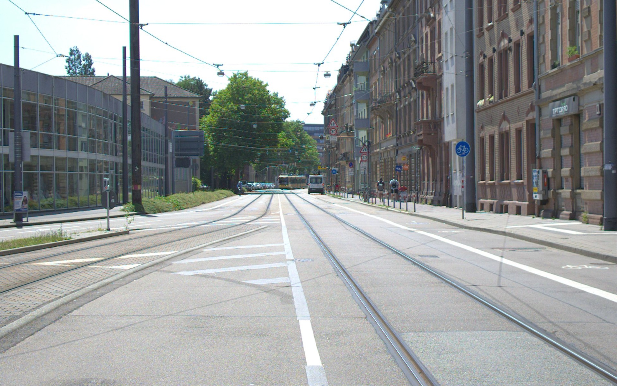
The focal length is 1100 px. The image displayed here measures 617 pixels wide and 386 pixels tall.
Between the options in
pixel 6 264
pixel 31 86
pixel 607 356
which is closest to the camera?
pixel 607 356

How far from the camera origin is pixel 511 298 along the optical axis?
14.2 metres

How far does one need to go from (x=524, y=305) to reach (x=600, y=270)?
6176mm

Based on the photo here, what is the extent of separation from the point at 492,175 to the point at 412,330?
3930cm

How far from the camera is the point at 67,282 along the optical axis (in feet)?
54.0

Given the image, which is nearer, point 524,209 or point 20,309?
point 20,309

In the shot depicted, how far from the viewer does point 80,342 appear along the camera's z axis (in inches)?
414

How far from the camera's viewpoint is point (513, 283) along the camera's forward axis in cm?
1649

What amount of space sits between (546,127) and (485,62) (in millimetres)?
12980

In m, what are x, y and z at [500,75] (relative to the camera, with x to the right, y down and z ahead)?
(8.38, -4.87, 47.58)

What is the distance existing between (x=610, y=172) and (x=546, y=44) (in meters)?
8.80

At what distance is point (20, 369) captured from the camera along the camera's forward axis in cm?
897

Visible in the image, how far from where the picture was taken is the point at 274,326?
1157 centimetres

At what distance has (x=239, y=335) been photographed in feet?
35.8

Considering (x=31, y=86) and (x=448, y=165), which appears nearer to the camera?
(x=31, y=86)

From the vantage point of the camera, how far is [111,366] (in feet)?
30.0

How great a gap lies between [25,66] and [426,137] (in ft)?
79.5

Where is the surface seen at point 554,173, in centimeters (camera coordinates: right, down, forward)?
(836, -51, 3714)

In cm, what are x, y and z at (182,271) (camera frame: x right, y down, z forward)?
(-206, 136, 1831)

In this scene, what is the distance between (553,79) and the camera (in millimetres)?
37615

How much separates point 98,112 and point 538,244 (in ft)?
139

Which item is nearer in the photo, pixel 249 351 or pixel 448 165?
pixel 249 351

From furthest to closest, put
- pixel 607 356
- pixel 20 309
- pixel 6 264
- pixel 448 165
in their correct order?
pixel 448 165
pixel 6 264
pixel 20 309
pixel 607 356
